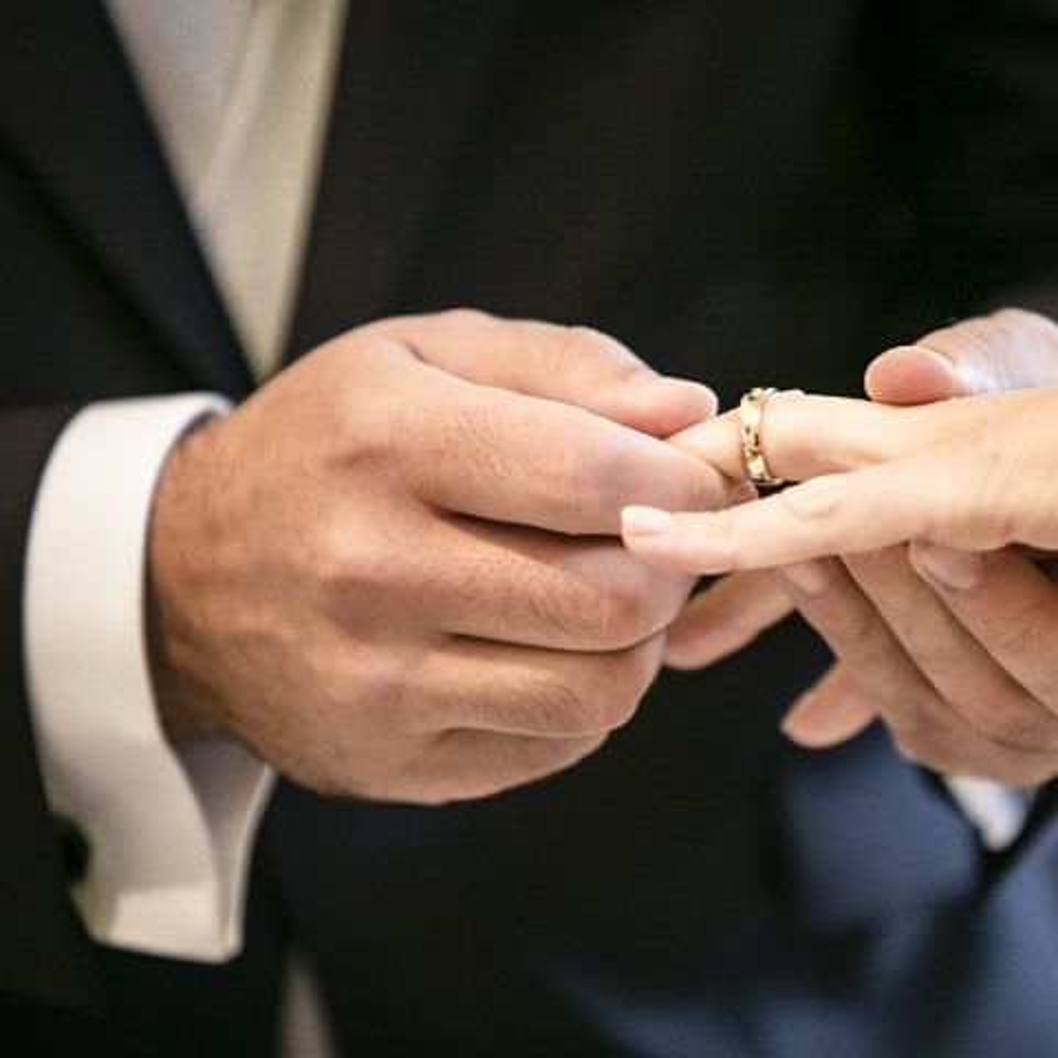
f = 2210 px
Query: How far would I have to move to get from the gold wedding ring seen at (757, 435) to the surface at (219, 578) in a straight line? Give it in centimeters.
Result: As the crow flies, the gold wedding ring seen at (757, 435) to the surface at (219, 578) is 11.9 cm.
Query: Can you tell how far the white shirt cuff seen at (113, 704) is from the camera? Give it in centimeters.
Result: The camera sees the white shirt cuff seen at (113, 704) at a depth of 49.0 cm.
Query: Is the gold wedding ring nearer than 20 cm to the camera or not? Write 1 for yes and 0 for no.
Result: 0
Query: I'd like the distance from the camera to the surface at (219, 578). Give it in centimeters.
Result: In camera coordinates, the surface at (219, 578) has a depth of 47.2 cm.
